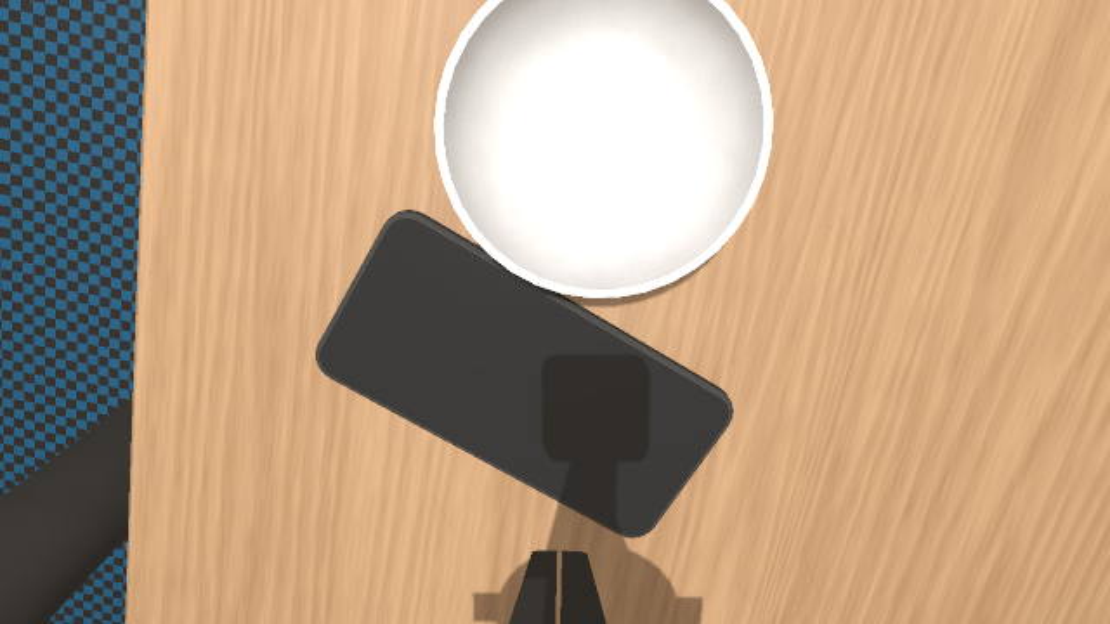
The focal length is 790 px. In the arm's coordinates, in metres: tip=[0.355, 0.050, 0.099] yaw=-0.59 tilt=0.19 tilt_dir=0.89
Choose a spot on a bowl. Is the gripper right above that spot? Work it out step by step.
Bowl: pixel (602, 137)
Going straight down, the gripper lands at: (556, 259)
Error right in the picture: about 0.016 m
Error up in the picture: about 0.042 m
Picture right, in the arm's axes = (cos(yaw), sin(yaw)) = (cos(-0.59), sin(-0.59)) = (0.831, -0.556)
Picture up, in the arm's axes = (-sin(yaw), cos(yaw)) = (0.556, 0.831)
Move = error right * picture right + error up * picture up = 0.016 * (0.831, -0.556) + 0.042 * (0.556, 0.831) = (0.037, 0.026) m
New position = tip + move = (0.355, 0.050) + (0.037, 0.026) = (0.392, 0.076) m
Distance to move = sqrt(0.037^2 + 0.026^2) = 0.045 m
Lined up (within 0.02 m)? 0.045 >= 0.02, so no
